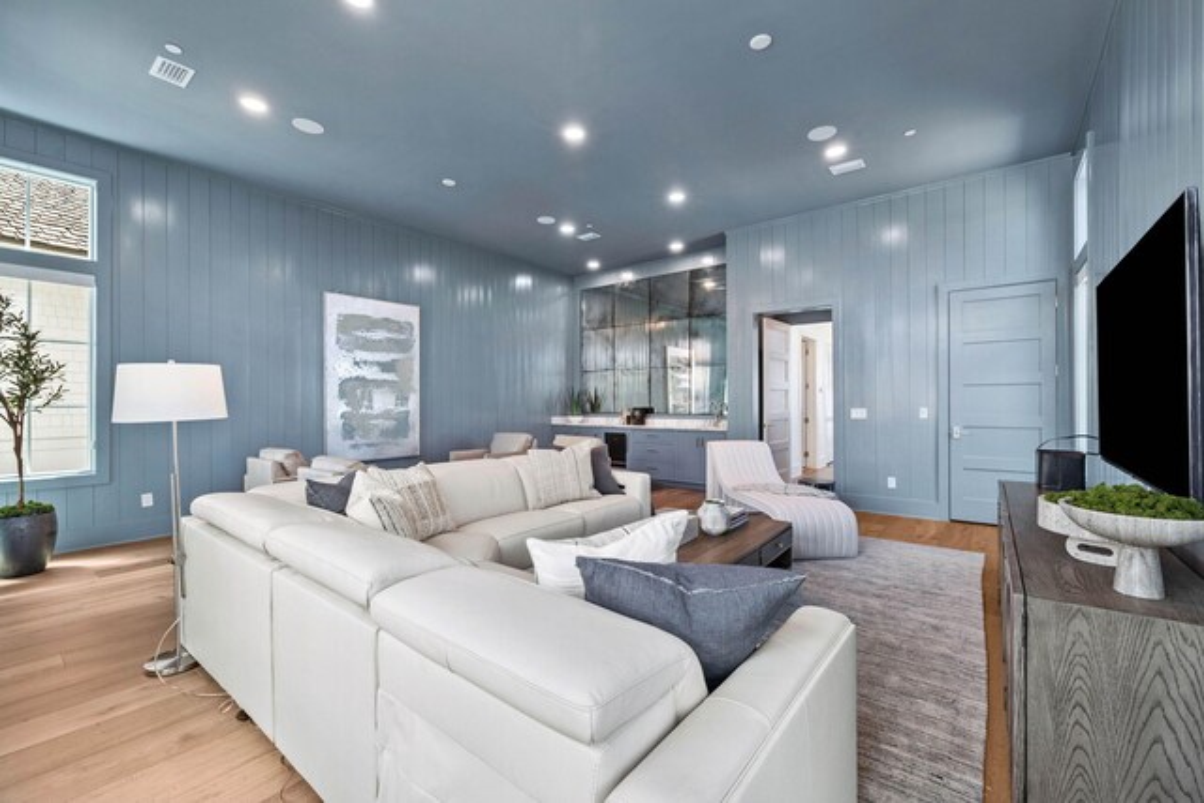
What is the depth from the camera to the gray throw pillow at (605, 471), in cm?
405.9
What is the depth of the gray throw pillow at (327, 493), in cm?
262.7
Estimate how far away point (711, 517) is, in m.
2.97
